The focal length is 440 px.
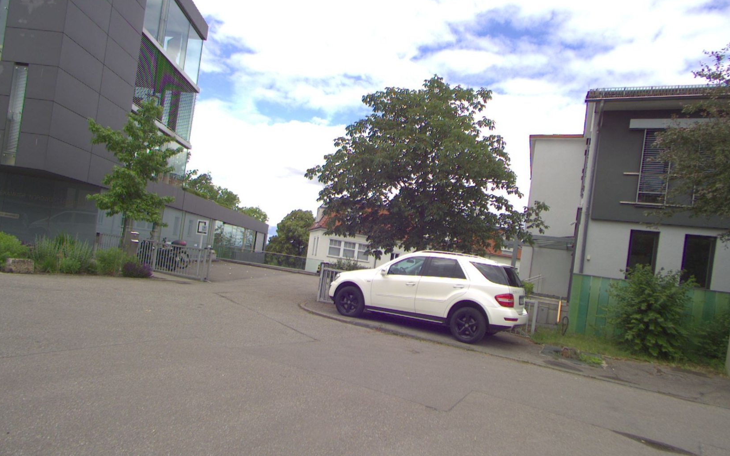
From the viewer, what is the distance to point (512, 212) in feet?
43.8

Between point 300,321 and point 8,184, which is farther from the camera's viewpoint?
point 8,184

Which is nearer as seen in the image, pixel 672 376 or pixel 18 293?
pixel 18 293

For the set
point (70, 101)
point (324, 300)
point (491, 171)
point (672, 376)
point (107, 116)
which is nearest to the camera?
point (672, 376)

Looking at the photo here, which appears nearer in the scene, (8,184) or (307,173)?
(307,173)

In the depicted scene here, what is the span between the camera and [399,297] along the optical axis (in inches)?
389

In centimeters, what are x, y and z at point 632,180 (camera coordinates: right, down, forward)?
(893, -153, 1498)

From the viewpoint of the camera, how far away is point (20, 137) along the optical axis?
547 inches

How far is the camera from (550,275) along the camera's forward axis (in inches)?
943

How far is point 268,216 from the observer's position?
2949 inches

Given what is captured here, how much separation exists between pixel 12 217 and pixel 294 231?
53.6 meters

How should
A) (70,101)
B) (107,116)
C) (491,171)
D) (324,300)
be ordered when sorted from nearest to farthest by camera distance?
(491,171) < (324,300) < (70,101) < (107,116)

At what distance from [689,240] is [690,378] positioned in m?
8.92

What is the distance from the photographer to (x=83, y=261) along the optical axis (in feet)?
40.5

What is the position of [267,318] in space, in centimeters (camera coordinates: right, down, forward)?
(-204, 182, 901)

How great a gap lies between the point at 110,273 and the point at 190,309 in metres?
5.43

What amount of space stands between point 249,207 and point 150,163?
207 ft

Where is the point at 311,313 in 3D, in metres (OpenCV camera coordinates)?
(-1.32, 2.01, 10.64)

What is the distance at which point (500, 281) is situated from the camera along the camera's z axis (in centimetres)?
1044

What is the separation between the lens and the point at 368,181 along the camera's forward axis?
44.0 feet

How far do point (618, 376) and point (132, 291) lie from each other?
10.3 metres

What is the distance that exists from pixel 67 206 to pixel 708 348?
70.7 ft

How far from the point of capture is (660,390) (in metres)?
7.19
